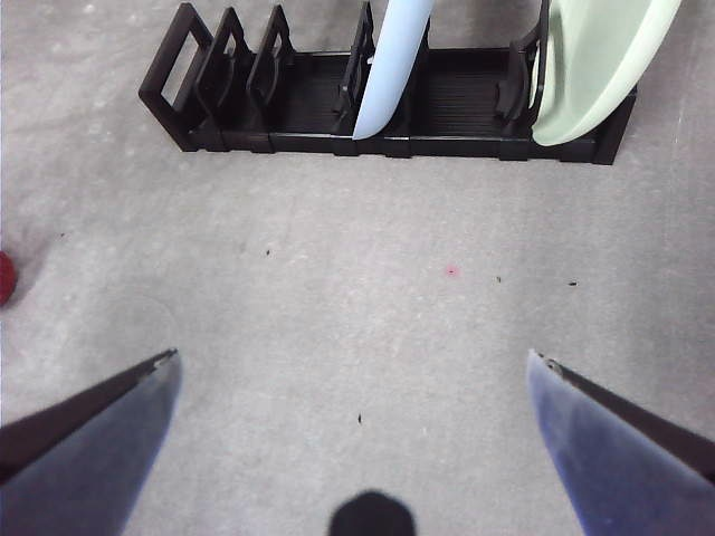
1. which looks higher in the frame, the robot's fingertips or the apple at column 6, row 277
the apple at column 6, row 277
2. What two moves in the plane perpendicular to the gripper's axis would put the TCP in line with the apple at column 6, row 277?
left by 0.319 m; down by 0.099 m
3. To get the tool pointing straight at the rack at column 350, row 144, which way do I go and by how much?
left by 0.014 m; up by 0.011 m
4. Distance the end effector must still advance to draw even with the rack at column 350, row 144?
about 0.344 m
